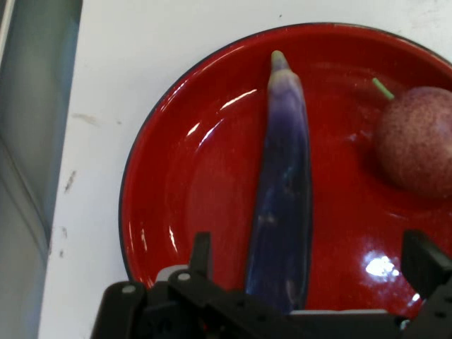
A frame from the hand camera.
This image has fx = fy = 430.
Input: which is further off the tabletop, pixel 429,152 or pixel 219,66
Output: Pixel 429,152.
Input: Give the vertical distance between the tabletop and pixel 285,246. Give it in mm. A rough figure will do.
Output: 35 mm.
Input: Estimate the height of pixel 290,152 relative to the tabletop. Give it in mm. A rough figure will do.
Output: 34 mm.
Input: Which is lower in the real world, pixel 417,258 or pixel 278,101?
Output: Pixel 278,101.
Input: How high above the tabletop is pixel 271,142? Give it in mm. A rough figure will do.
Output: 32 mm.
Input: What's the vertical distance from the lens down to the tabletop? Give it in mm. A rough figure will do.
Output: 283 mm.
